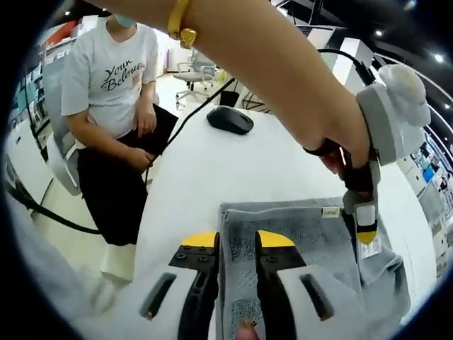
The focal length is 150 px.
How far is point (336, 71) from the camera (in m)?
3.083
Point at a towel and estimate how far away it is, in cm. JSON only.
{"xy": [324, 241], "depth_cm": 15.3}
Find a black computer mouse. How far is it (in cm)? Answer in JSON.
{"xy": [225, 118], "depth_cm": 28.8}
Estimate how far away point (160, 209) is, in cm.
16.0
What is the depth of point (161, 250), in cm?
12.6
